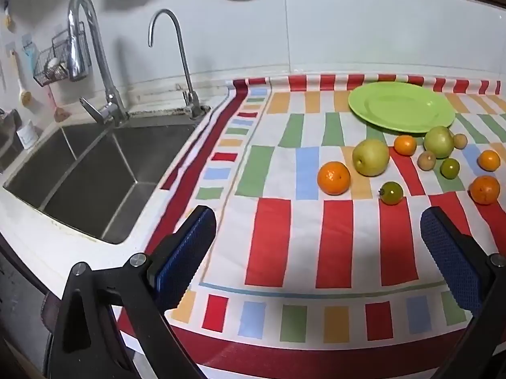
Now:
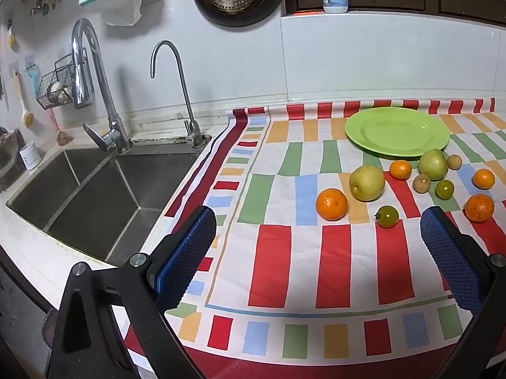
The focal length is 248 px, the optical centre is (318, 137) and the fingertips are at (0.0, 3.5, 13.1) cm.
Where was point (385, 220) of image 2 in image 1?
[389, 197]
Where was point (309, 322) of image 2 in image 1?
[308, 303]
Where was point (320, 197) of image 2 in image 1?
[322, 170]
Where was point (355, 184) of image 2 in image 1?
[359, 158]
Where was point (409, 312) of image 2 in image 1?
[412, 295]
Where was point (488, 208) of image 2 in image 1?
[495, 190]
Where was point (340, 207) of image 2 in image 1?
[343, 181]
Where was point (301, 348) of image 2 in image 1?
[300, 331]
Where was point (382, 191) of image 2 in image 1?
[385, 166]
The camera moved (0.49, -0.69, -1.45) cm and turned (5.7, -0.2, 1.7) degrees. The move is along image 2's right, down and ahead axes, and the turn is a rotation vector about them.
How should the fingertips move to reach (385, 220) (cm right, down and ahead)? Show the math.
Same point in image 1: (389, 197)
Lens distortion: small
With the camera's turn undone = (389, 197) rotated by (-5.7, 0.2, -1.7) degrees = (394, 222)
Shift in x = 394 − 385 = 9 px, too small to triangulate
Depth by eye ≈ 28.1 cm
Right of the camera ≈ 8.2 cm
Down from the camera ≈ 10.1 cm
From the fingertips = (right, down, depth) − fingertips = (8.2, 10.1, 28.1) − (0.0, 3.5, 13.1) = (8.2, 6.6, 15.0) cm
If I closed now, would that point be between the fingertips? no
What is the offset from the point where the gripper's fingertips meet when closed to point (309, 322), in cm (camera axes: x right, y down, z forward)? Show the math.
Same point in image 1: (308, 303)
Lens distortion: too large to triangulate
Depth by eye ≈ 18.5 cm
Right of the camera ≈ -0.8 cm
Down from the camera ≈ 17.4 cm
From the fingertips = (right, down, depth) − fingertips = (-0.8, 17.4, 18.5) − (0.0, 3.5, 13.1) = (-0.8, 13.9, 5.4) cm
If I closed now, would that point be between the fingertips? no
